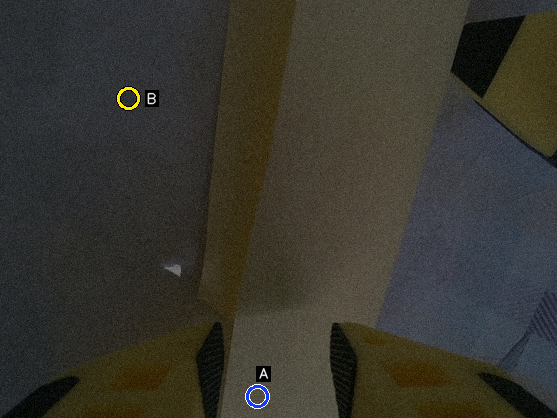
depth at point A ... 10.6 cm
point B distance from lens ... 6.7 cm
